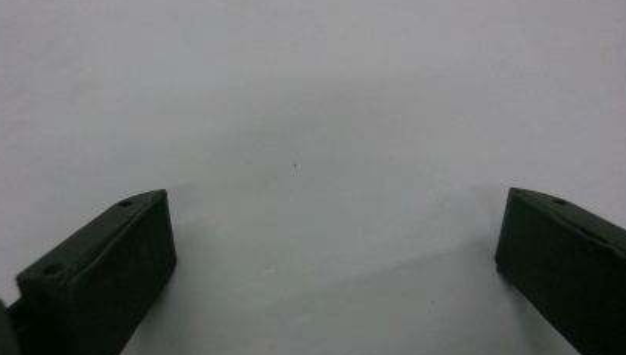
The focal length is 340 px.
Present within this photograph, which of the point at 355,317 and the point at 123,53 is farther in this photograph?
the point at 123,53

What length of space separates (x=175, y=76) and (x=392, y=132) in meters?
0.085

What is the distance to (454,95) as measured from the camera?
0.129m

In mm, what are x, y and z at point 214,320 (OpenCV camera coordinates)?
(-27, 39, 90)

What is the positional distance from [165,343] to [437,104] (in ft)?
0.388

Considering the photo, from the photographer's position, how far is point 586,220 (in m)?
0.064

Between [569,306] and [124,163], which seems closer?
[569,306]

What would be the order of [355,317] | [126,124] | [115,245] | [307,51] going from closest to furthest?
1. [115,245]
2. [355,317]
3. [126,124]
4. [307,51]

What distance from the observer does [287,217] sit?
0.341ft

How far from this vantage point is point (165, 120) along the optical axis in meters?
0.119

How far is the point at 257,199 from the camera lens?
0.106 metres

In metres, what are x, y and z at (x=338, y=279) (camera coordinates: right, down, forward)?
(0.007, 0.029, 0.096)

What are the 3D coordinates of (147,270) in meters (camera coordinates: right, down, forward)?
(-0.036, 0.020, 0.072)

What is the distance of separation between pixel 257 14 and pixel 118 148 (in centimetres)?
8.2

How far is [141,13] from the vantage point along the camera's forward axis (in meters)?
0.145

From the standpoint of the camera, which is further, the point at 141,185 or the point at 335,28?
the point at 335,28

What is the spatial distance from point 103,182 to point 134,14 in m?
0.083

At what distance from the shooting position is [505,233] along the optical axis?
82mm

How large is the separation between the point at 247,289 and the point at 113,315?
3.9 cm

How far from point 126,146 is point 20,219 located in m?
0.037

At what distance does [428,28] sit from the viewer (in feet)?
0.481

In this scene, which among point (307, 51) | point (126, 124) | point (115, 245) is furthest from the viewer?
point (307, 51)

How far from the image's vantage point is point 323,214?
0.105 metres
